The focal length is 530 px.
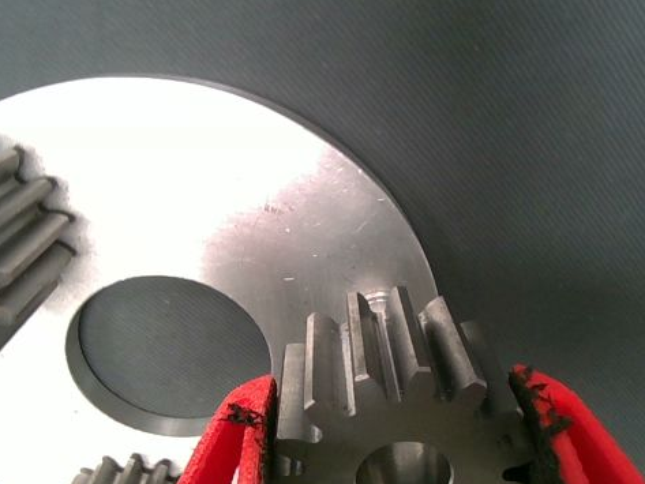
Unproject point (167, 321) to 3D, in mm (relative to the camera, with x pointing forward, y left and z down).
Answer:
(135, 39, 20)

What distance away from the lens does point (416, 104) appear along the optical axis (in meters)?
0.114

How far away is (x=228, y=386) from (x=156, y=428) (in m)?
0.024

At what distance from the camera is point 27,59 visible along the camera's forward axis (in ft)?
0.359

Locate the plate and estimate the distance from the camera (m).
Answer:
(207, 183), 0.115 m

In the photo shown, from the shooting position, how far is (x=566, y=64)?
0.111 m

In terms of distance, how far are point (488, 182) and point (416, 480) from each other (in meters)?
0.067

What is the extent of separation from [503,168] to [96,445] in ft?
0.427

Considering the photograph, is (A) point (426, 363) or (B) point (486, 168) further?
(B) point (486, 168)

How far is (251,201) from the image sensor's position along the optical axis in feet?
0.382

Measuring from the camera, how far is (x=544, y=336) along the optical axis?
0.136 metres

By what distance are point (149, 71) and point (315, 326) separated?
0.208 ft

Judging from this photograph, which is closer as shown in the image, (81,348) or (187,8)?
(187,8)

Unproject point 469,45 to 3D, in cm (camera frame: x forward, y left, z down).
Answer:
(10.9, -3.1, -4.2)

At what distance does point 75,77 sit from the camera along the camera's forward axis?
11.1 centimetres

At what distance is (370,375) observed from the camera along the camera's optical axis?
0.076m

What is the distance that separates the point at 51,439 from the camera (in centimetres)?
14.6

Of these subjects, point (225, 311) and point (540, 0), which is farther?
point (225, 311)
